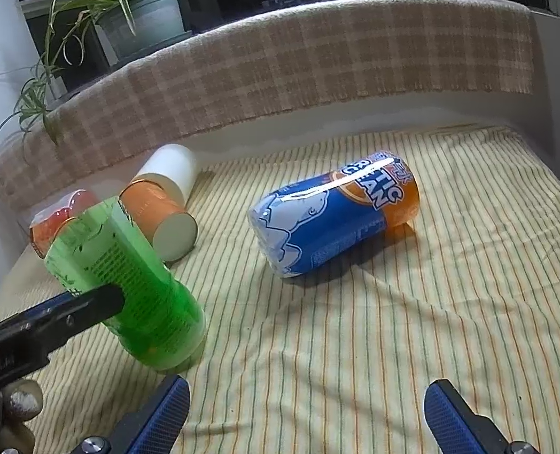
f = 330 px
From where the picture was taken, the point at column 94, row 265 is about 165 mm away.
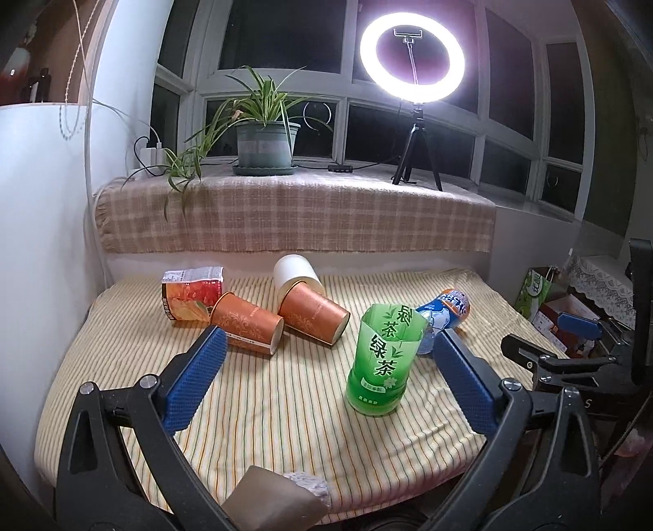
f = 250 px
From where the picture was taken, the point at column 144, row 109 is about 477 mm away.
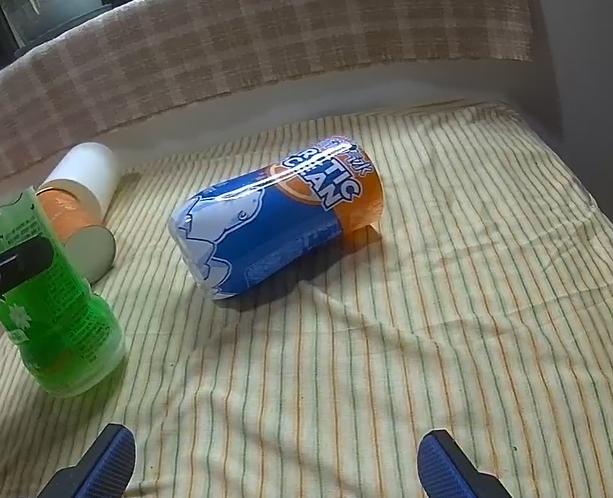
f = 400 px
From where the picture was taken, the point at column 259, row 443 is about 171 mm away.
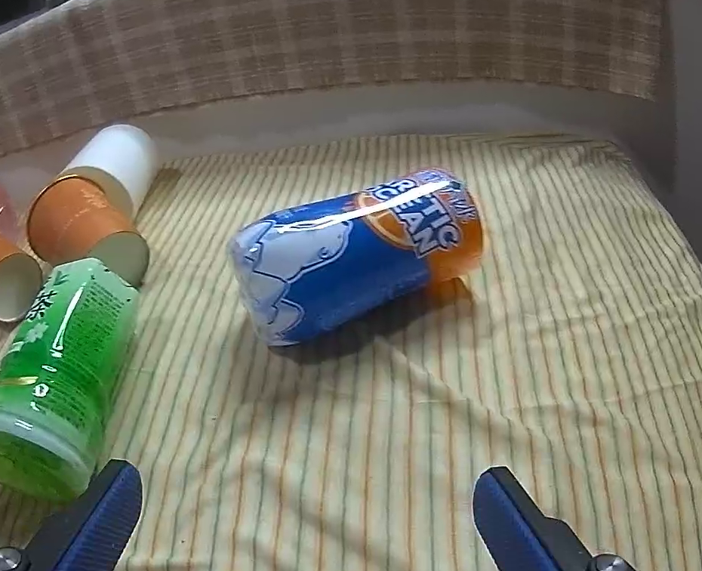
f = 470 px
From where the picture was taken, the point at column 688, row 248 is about 287 mm away.
